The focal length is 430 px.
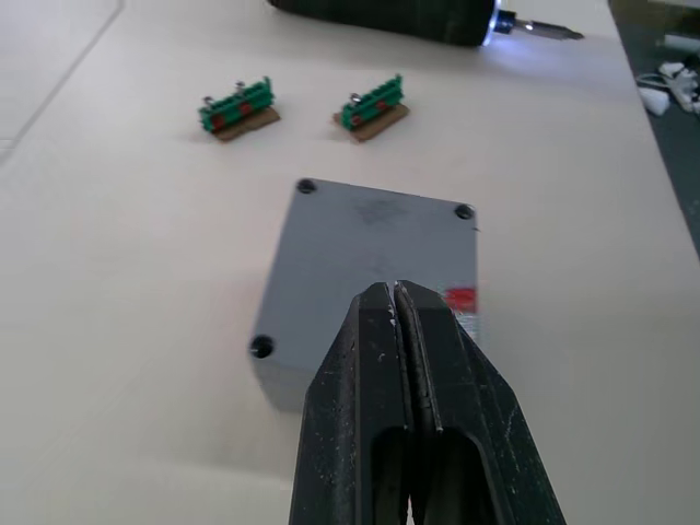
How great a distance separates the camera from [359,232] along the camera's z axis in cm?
16.3

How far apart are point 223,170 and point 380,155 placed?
0.093 meters

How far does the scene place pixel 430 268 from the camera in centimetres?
15.7

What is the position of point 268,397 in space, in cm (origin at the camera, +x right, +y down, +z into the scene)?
(-3.2, 5.2, 16.6)

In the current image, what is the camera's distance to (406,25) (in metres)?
0.320

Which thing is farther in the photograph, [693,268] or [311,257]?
[693,268]

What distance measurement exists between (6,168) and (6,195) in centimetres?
2.1

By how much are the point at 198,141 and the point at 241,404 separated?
0.161m

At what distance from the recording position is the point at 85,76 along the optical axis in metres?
0.286

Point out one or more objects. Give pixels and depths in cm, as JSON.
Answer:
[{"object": "lid", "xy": [372, 236], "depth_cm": 16.2}]

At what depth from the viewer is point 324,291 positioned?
0.149 meters

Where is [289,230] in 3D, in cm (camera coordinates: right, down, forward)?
(-2.3, -1.2, 16.2)

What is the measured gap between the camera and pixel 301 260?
15.5cm

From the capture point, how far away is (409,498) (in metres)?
0.065

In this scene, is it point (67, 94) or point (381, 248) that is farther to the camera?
point (67, 94)

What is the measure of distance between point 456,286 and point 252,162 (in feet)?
0.502

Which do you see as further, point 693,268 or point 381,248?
point 693,268

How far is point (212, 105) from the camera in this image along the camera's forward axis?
0.251 meters
